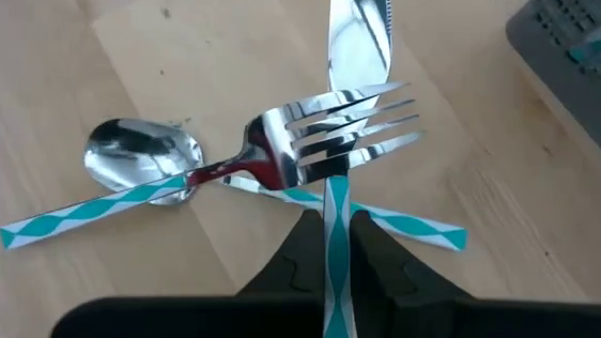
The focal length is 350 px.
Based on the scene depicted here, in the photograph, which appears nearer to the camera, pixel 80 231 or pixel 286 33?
pixel 80 231

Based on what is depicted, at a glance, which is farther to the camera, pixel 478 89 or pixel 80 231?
pixel 478 89

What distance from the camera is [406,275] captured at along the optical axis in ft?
0.221

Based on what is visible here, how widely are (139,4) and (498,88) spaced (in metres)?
0.199

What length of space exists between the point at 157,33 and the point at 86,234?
107 millimetres

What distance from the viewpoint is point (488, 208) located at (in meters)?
0.173

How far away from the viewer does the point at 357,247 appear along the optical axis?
8.1cm

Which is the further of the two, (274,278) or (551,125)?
(551,125)

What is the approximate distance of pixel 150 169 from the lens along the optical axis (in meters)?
0.161

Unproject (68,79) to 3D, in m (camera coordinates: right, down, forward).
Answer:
(-0.117, -0.045, 0.174)

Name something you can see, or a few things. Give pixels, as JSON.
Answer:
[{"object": "knife", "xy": [355, 35]}]

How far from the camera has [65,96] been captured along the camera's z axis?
172mm

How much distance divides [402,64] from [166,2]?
0.132 m

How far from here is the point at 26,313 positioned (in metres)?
0.152

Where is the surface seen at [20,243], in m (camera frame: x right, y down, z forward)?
(-0.127, 0.034, 0.157)

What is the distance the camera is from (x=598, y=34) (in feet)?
0.497

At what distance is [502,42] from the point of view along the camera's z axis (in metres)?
0.192
